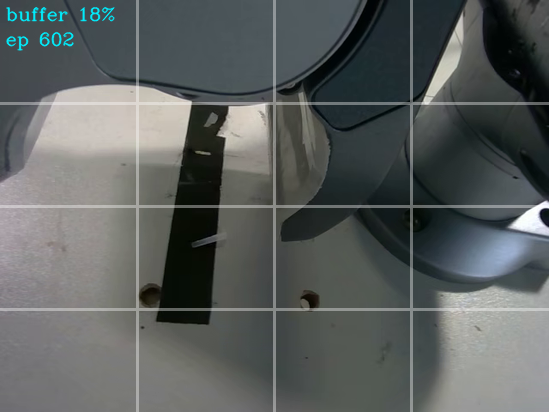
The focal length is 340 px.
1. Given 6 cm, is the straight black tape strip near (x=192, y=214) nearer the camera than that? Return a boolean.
False
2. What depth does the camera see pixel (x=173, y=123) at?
18 cm.
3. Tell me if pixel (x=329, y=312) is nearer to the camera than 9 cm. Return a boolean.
False
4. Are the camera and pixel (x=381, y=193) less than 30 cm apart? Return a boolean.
True
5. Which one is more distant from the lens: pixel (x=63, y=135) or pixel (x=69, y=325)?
Pixel (x=63, y=135).
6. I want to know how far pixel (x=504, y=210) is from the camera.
14 cm.
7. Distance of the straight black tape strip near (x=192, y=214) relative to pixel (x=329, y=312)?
7 cm.
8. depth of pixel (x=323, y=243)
16 cm.
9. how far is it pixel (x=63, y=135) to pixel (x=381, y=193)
16 cm.
